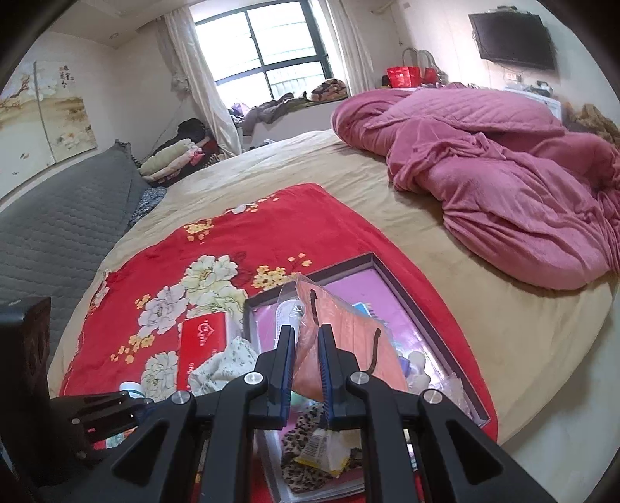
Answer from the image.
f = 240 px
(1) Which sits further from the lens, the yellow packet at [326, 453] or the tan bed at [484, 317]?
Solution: the tan bed
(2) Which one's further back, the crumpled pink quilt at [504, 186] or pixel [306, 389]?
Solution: the crumpled pink quilt at [504, 186]
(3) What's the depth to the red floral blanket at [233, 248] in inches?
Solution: 22.0 in
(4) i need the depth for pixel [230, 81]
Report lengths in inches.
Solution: 95.6 in
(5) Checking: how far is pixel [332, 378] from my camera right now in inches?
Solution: 3.2 in
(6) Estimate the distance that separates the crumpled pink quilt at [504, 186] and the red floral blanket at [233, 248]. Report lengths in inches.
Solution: 23.2 in
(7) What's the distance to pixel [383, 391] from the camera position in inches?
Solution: 2.7 in
